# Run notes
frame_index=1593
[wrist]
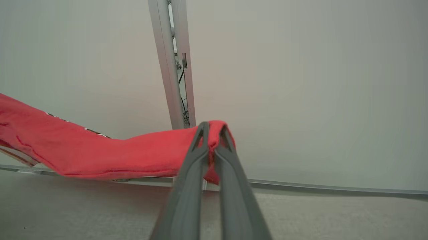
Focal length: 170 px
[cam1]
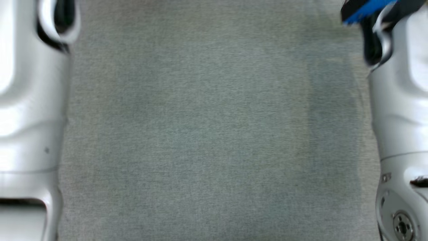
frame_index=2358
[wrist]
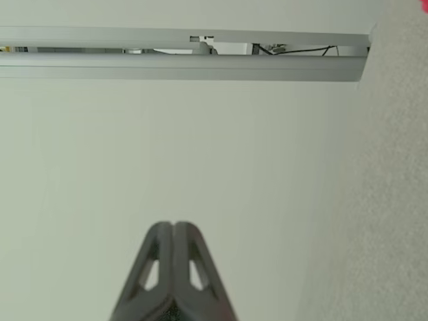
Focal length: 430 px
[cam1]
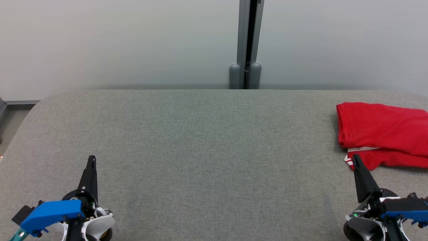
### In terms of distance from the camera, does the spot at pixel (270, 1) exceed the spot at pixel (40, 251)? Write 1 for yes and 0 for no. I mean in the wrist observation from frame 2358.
0

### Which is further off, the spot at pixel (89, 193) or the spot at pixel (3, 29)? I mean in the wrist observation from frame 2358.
the spot at pixel (89, 193)

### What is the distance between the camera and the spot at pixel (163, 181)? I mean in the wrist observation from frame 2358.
772 mm

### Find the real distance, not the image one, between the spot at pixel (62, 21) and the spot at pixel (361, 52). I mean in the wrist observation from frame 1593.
669 mm

